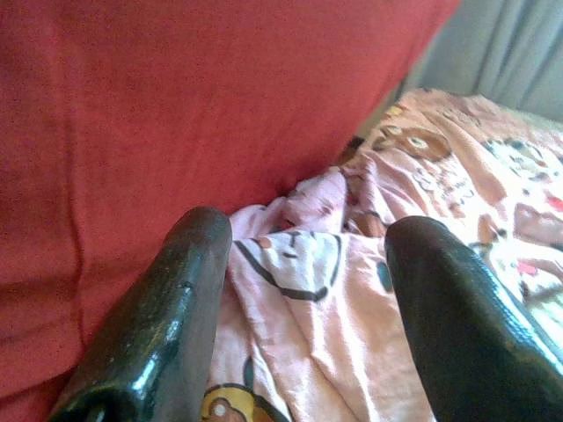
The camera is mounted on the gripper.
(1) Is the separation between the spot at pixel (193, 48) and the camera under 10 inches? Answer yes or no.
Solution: Yes.
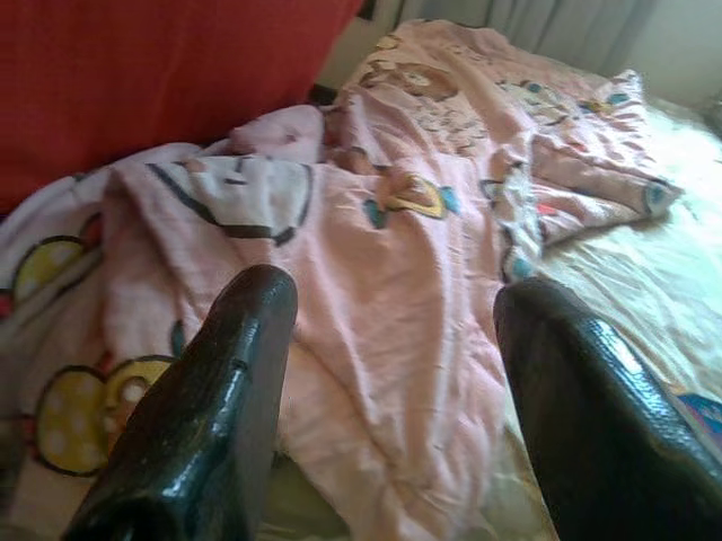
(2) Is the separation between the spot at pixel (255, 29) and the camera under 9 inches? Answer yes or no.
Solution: No.
